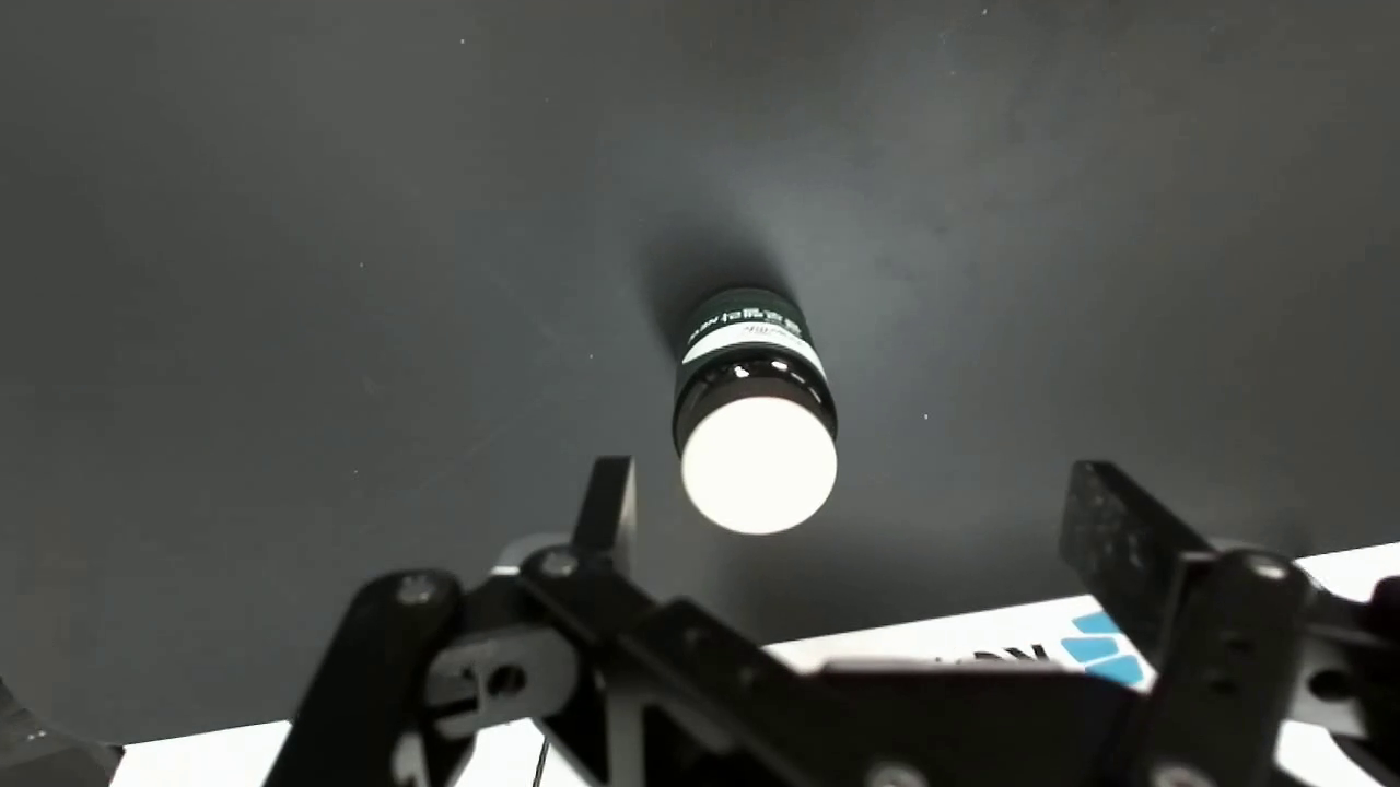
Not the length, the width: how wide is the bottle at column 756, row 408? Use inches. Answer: 2.3 in.
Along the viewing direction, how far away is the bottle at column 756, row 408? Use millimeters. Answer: 271 mm.
